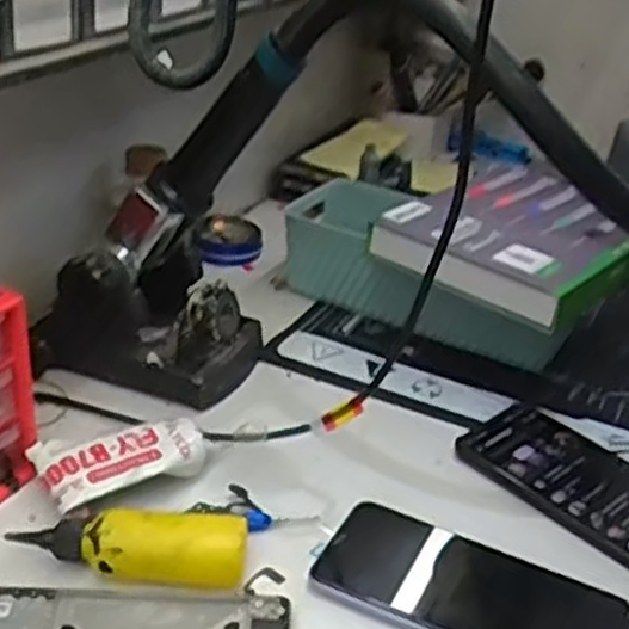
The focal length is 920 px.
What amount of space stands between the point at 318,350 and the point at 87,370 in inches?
6.66

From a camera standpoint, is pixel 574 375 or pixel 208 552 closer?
pixel 208 552

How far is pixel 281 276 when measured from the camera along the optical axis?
31.48 inches

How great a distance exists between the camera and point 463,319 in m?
0.689

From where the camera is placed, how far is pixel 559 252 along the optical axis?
2.344 ft

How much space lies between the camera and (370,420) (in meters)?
0.630

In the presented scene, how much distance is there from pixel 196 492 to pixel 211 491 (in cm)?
1.1

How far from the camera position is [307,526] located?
524 mm

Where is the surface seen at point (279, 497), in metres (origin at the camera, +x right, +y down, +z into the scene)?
(-0.021, 0.111, 0.558)

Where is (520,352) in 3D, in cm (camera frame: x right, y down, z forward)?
(15.8, 2.9, 70.1)

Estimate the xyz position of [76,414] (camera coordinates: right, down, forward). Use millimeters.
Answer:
(-156, 66, 610)

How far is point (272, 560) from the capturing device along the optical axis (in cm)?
50.1

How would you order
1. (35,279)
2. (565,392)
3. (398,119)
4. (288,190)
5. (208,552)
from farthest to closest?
1. (398,119)
2. (288,190)
3. (565,392)
4. (35,279)
5. (208,552)

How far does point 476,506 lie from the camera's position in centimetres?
54.7

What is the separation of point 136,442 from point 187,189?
6.89 inches

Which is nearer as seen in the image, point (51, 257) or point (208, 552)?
point (208, 552)

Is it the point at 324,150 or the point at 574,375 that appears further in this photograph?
the point at 324,150

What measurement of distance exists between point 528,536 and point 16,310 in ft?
1.024

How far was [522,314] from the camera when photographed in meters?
0.620

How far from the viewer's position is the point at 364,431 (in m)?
0.616

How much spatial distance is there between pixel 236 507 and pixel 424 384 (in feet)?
0.659

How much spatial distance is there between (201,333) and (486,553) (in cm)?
25.2

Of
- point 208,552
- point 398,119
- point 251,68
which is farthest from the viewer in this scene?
point 398,119
